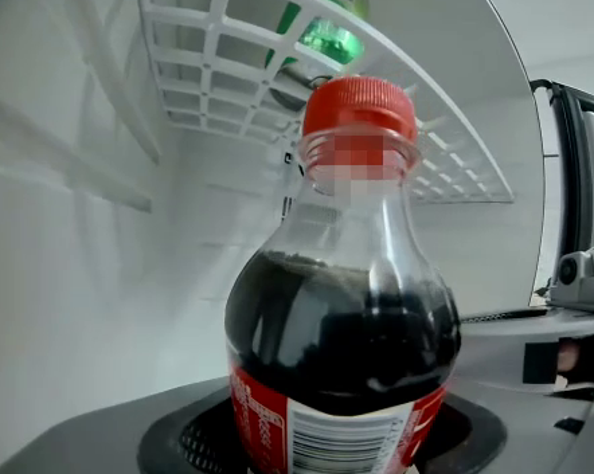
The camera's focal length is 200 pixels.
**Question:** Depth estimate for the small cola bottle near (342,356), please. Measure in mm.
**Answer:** approximately 42 mm

